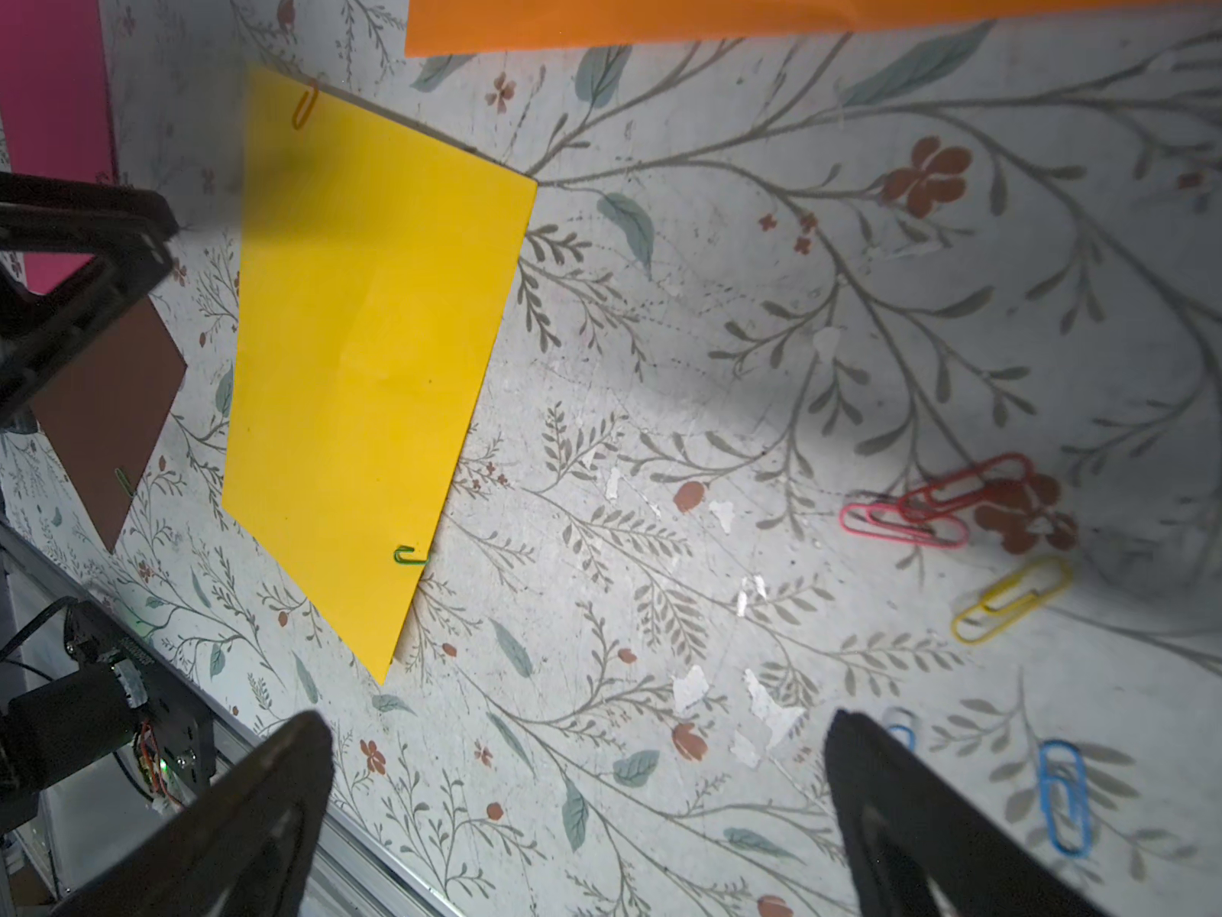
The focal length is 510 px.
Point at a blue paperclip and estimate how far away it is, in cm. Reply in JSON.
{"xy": [1074, 785], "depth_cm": 12.3}
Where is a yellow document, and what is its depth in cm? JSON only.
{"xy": [382, 221], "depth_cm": 19.8}
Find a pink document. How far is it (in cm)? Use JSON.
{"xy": [46, 43], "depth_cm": 29.7}
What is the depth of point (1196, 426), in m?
0.103
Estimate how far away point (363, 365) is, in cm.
21.6
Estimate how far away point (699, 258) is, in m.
0.144
